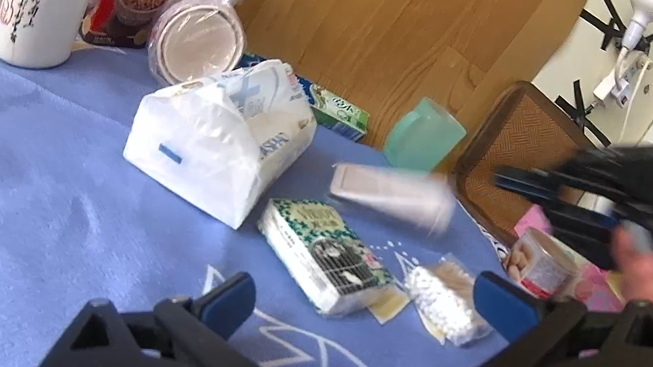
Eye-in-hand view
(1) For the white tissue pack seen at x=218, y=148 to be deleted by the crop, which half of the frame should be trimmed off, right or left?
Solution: Left
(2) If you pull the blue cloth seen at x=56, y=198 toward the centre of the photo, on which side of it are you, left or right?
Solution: Right
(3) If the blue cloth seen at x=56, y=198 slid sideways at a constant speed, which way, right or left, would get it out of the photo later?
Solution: Right
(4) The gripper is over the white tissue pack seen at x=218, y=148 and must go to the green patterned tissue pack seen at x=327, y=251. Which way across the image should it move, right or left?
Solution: Right
